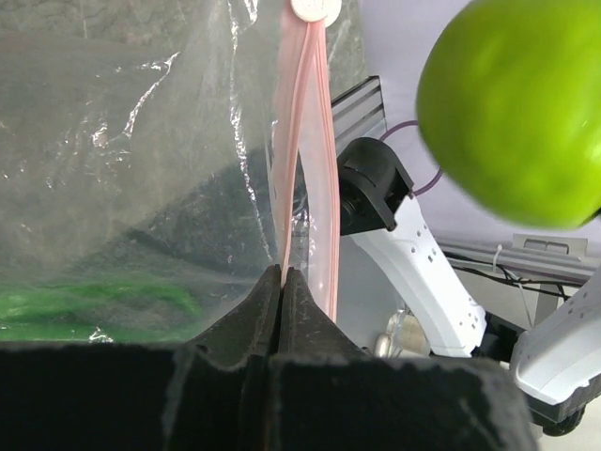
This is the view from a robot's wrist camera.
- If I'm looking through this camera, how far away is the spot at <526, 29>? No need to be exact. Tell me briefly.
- Along the camera's viewing axis, the spot at <526, 29> is 0.11 m out.
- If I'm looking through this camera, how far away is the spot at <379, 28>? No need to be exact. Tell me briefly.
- Along the camera's viewing axis, the spot at <379, 28> is 0.58 m out.
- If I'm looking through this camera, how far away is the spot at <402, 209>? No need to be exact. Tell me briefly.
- Along the camera's viewing axis, the spot at <402, 209> is 0.38 m out.
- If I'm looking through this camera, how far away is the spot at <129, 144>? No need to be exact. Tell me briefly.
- Along the camera's viewing axis, the spot at <129, 144> is 0.32 m out.
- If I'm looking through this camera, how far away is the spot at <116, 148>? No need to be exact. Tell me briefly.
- Along the camera's viewing axis, the spot at <116, 148> is 0.31 m out.
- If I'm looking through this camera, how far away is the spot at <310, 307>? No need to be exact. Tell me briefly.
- Along the camera's viewing axis, the spot at <310, 307> is 0.10 m out.
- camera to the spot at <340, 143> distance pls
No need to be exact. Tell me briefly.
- The spot at <340, 143> sits 0.57 m from the camera.
